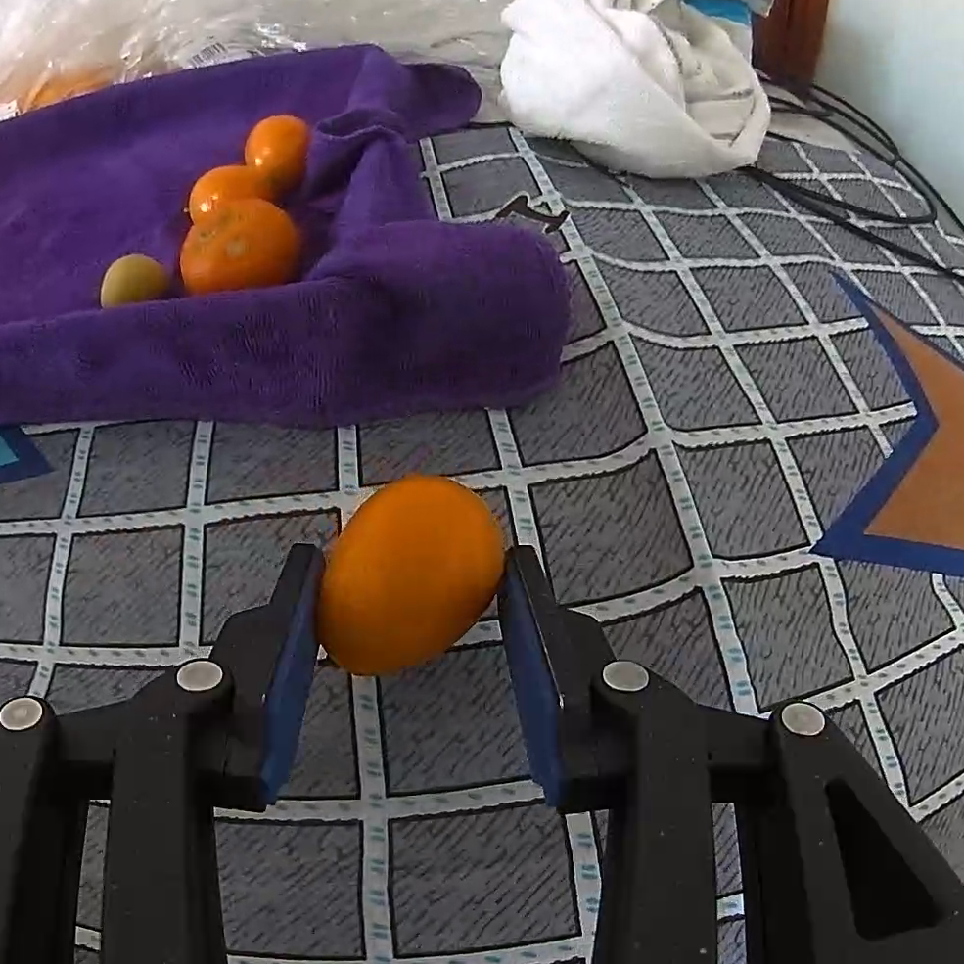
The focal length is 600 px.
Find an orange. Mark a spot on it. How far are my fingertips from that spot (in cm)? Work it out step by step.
Where the fingertips would meet: pixel (416, 575), depth ~ 12.9 cm
Orange: pixel (413, 566), depth ~ 10.2 cm
Forward = object depth - fingertip depth = 10.2 - 12.9 = -2.7 cm
Right of the fingertips ~ -0.1 cm
Down from the fingertips ~ -0.9 cm
Distance = sqrt(forward**2 + right**2 + down**2) = sqrt((-2.7)**2 + (-0.1)**2 + (-0.9)**2) = 2.8 cm
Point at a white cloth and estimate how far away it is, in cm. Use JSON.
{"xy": [631, 71], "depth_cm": 20.5}
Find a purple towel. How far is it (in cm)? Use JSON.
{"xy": [408, 310], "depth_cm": 15.3}
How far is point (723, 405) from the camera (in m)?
0.159
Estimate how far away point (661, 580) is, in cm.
13.1
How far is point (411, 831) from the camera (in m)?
0.104
